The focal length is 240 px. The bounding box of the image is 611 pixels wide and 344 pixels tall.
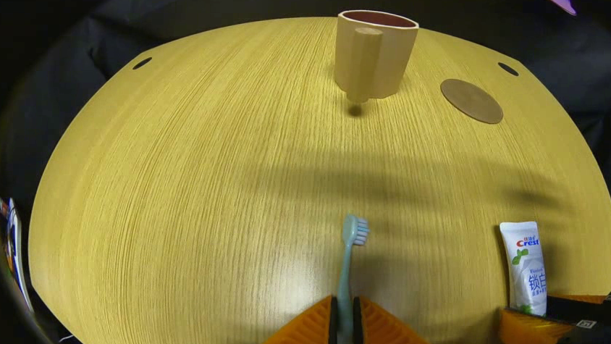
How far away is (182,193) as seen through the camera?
7.09 inches

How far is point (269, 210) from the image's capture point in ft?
0.541

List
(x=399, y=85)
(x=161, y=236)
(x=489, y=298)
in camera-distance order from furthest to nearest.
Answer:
(x=399, y=85), (x=161, y=236), (x=489, y=298)

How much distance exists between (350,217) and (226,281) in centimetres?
10.2

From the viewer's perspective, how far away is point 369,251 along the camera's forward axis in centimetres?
14.2

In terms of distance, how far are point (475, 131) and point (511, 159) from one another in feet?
0.179

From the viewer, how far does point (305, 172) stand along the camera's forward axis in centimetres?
18.2

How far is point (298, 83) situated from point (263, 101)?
0.049 meters

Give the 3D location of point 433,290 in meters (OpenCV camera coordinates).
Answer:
(0.086, 0.090, 0.120)

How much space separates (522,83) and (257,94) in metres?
0.509

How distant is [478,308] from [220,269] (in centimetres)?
19.4

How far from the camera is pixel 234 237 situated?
15.5 cm

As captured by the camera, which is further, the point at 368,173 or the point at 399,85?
the point at 399,85

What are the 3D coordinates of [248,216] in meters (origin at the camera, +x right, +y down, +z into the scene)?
(-0.042, 0.036, 0.163)

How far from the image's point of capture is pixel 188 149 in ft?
0.683

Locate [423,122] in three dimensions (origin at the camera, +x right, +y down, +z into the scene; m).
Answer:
(0.116, -0.061, 0.208)

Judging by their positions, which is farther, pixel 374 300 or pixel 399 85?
pixel 399 85

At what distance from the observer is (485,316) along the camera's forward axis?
99 millimetres

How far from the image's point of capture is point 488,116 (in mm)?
216

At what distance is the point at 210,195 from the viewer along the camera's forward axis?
0.176 m

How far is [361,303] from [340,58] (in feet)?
0.766

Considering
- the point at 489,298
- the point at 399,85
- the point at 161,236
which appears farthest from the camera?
the point at 399,85

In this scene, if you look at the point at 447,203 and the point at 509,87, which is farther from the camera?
the point at 509,87
